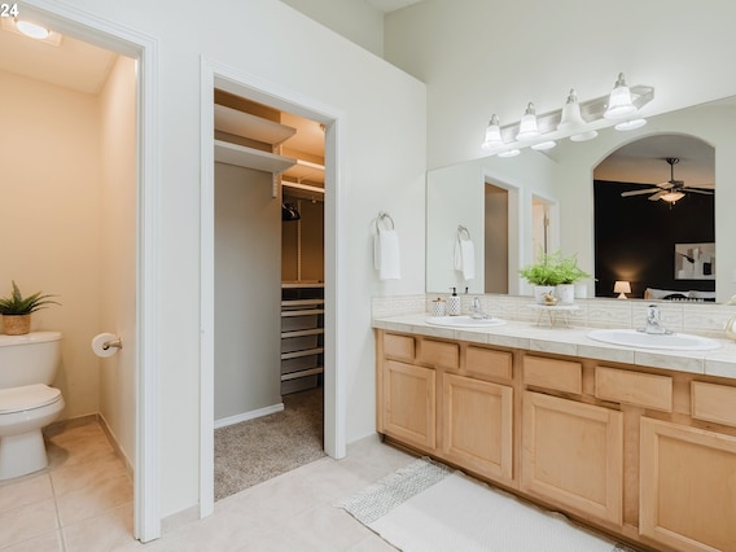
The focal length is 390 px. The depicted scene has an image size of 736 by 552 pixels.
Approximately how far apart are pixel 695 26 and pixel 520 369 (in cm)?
187

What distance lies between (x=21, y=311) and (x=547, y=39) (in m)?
3.86

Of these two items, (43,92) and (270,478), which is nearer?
(270,478)

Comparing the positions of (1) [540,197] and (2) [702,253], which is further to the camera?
(1) [540,197]

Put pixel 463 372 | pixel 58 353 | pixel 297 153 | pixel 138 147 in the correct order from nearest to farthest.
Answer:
1. pixel 138 147
2. pixel 463 372
3. pixel 58 353
4. pixel 297 153

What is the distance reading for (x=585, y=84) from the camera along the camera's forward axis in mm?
2233

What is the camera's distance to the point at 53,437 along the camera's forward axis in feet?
8.99

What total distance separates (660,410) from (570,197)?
51.7 inches

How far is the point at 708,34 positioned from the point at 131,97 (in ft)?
9.68

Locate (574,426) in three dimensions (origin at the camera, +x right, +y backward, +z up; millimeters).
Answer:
(915, -1704, -668)

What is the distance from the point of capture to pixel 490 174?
2660 millimetres

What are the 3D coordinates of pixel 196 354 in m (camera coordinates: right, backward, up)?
(-0.80, -1.83, -0.37)

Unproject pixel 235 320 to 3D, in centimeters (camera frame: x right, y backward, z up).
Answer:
(-102, -301, -34)

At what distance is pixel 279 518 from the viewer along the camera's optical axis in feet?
5.98

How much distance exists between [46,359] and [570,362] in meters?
3.21

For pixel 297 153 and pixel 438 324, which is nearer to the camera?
pixel 438 324

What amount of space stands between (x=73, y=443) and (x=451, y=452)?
8.20 ft

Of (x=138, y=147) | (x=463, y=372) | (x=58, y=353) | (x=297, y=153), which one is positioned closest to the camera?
(x=138, y=147)

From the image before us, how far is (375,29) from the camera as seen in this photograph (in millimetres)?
3279

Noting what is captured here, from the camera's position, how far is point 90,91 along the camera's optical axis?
3.01 m

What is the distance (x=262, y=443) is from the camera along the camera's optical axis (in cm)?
260

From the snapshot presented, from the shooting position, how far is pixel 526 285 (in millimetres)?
2502

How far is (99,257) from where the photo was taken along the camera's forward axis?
3064mm
